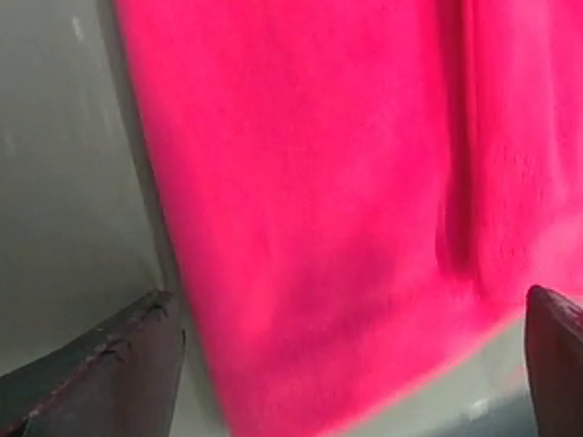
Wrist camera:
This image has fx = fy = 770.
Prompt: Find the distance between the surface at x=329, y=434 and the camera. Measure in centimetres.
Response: about 16.3cm

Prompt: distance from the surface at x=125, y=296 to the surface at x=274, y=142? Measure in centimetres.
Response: about 4.1cm

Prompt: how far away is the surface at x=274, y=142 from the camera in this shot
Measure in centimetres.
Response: about 15.0cm

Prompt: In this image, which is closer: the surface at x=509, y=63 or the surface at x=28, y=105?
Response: the surface at x=28, y=105

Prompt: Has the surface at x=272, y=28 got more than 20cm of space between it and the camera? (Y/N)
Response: N

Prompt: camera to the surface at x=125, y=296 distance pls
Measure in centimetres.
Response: about 14.8cm

